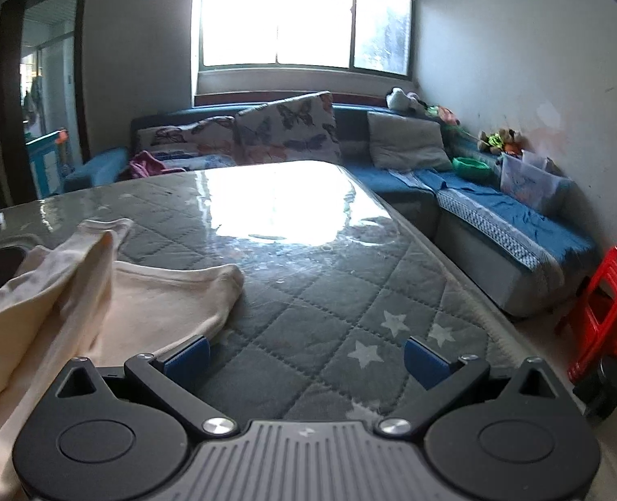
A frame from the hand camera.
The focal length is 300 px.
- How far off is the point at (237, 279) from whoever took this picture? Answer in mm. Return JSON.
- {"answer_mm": 240}
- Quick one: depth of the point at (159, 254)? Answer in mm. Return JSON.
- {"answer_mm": 299}
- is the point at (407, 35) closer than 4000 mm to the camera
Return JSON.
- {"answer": true}
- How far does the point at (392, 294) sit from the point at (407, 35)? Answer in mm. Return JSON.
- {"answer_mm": 3316}
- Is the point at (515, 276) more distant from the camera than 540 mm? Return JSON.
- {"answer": true}
